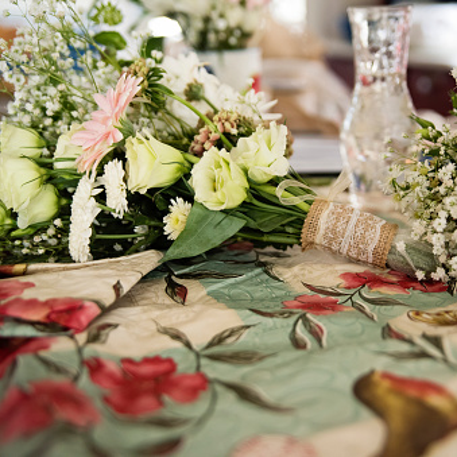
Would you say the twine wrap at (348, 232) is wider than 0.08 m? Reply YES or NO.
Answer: NO
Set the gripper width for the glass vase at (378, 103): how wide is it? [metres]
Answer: 0.063
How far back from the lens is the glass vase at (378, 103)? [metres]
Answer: 0.722
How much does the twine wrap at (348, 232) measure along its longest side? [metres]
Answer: 0.067
